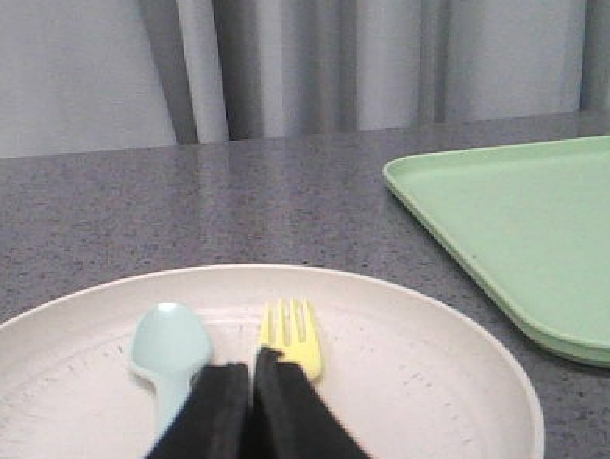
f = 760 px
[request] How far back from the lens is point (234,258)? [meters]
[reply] roughly 0.414 m
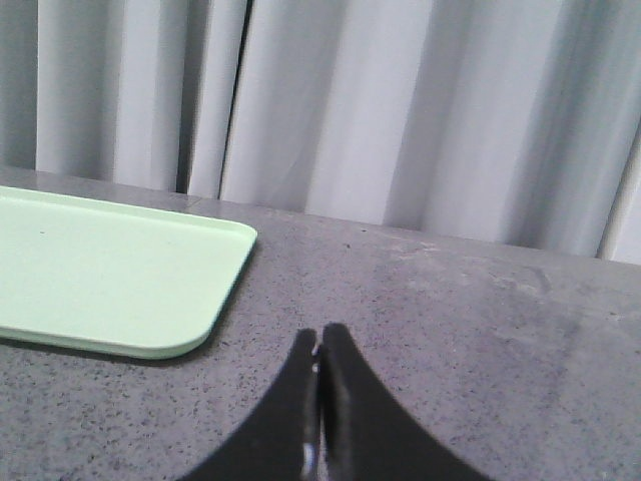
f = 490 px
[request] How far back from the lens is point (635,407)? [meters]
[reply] roughly 0.335 m
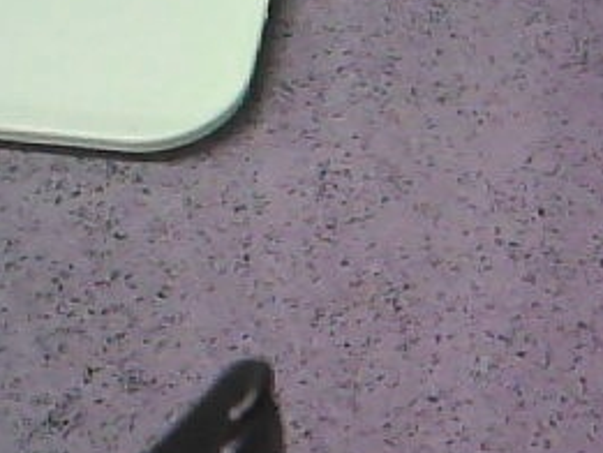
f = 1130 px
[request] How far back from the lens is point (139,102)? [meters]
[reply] roughly 0.392 m
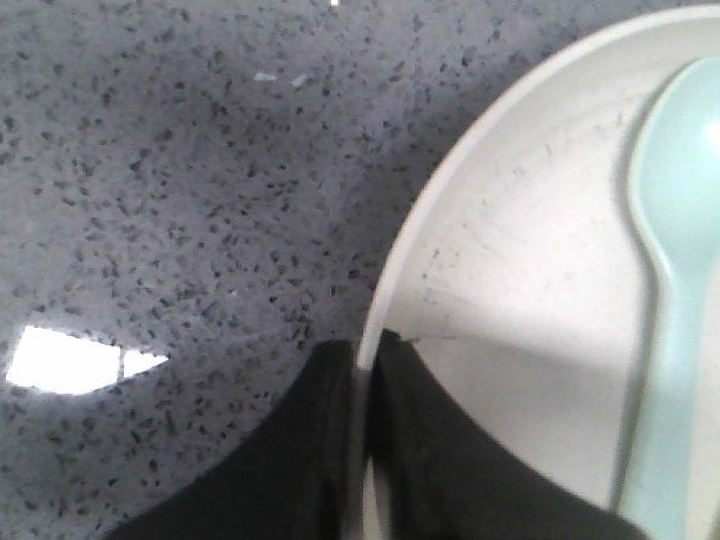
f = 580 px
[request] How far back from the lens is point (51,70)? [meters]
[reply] roughly 0.130 m
